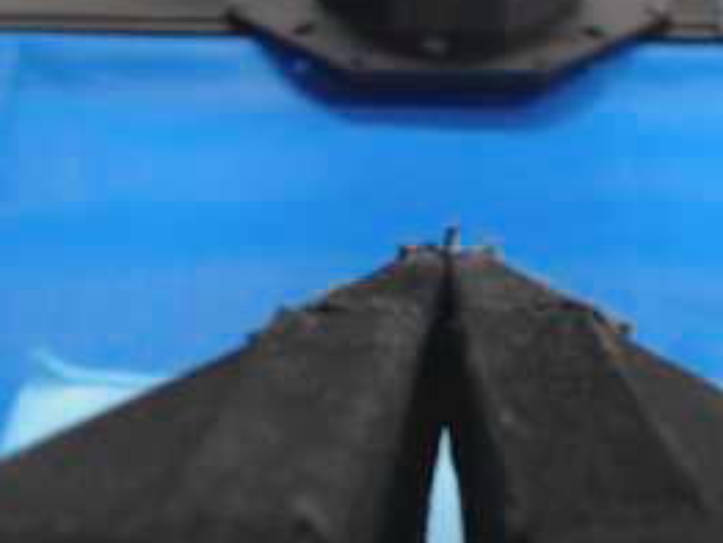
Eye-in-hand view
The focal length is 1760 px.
The real-world distance between the spot at pixel column 580, row 84 and the spot at pixel column 205, row 92 is approximately 170 millimetres.
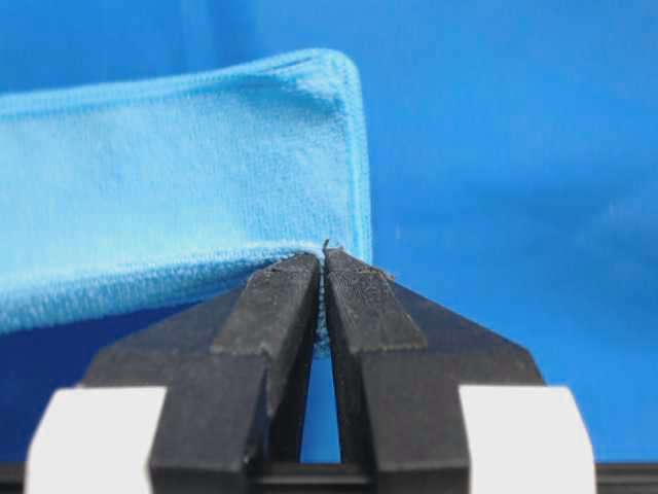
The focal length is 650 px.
The real-world distance between the spot at pixel column 545, row 338 and the spot at pixel column 600, row 446 is approximately 39 millimetres.
